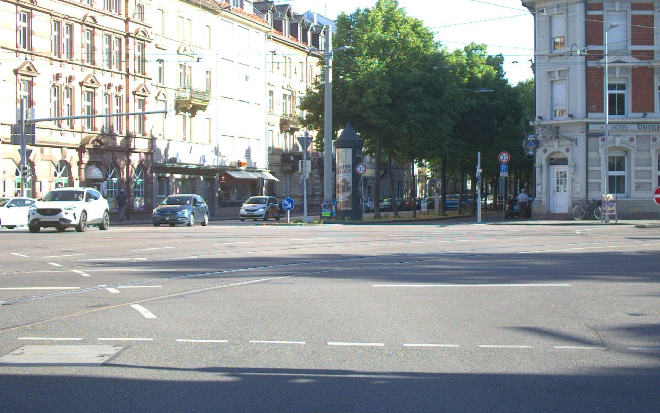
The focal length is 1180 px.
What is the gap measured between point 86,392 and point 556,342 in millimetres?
4968

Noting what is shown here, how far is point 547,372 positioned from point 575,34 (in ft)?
167

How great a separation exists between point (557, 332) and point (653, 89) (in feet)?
157

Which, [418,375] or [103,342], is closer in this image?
[418,375]

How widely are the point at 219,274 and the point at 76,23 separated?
50.4 m

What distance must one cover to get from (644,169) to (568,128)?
421cm

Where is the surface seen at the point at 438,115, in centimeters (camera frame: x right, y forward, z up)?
(643, 6872, 505)

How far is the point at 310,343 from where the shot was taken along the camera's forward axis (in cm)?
1087

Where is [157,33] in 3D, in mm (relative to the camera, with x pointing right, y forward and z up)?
(-10918, 75493, 10718)

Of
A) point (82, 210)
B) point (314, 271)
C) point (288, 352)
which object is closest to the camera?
point (288, 352)

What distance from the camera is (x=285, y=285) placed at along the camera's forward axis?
1676 centimetres

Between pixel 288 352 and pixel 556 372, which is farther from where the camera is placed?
pixel 288 352

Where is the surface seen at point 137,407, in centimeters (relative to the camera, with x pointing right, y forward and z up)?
(-127, 784, -136)

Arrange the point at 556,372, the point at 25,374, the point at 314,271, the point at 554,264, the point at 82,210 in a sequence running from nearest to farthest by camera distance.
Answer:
the point at 25,374 → the point at 556,372 → the point at 314,271 → the point at 554,264 → the point at 82,210

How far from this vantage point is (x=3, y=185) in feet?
192

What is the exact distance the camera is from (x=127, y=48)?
7249cm

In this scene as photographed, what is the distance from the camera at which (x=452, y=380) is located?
909 cm

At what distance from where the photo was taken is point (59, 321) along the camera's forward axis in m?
12.3

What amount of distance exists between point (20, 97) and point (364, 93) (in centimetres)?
1898

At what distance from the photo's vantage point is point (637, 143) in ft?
189

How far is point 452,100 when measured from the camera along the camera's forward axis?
69.3 metres

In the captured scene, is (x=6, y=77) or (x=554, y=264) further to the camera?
(x=6, y=77)

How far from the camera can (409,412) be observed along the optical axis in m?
7.79
